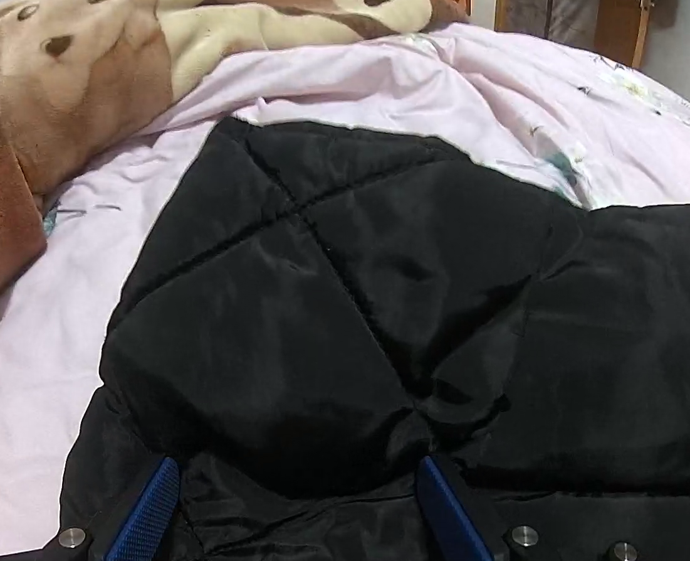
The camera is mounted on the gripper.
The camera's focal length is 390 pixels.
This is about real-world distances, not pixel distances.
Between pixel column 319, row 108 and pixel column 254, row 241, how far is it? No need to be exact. 422 mm
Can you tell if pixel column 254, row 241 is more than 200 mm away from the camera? Nope
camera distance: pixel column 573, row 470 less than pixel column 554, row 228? Yep
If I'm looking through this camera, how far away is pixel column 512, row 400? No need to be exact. 121 mm
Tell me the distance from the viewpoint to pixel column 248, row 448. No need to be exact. 102 mm
